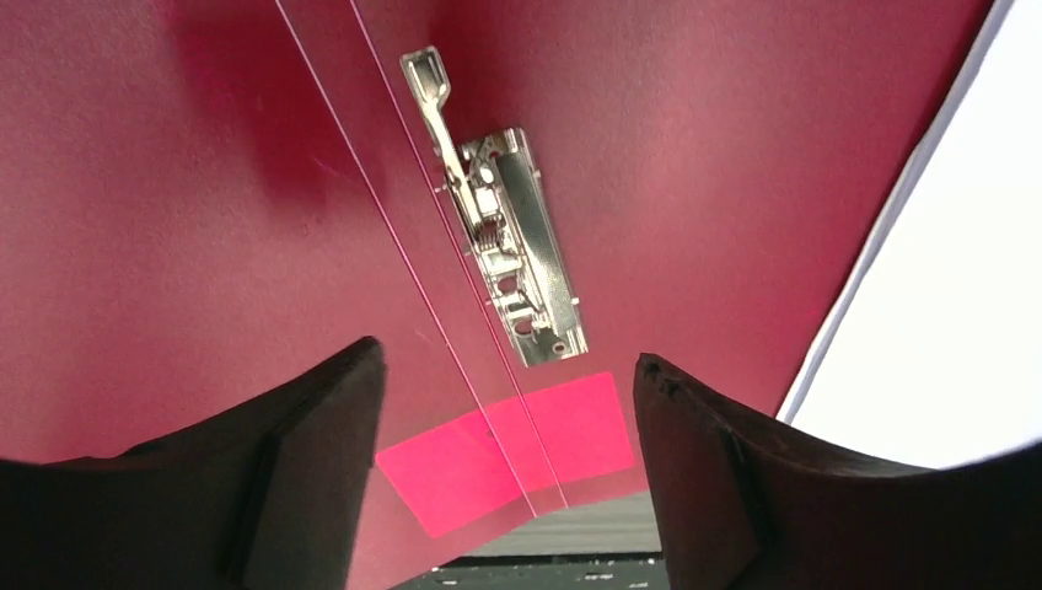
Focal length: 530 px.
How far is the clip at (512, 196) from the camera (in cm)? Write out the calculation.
True size ≈ 3.1 cm
Edge pixels: (459, 216), (542, 186)
Apparent size = √((542 - 459)² + (216 - 186)²) = 88 px
Depth = focal length × true size / apparent size = 530 × 3.1 / 88 = 18.7 cm
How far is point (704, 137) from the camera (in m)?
0.179
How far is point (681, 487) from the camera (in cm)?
10.7
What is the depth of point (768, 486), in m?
0.071
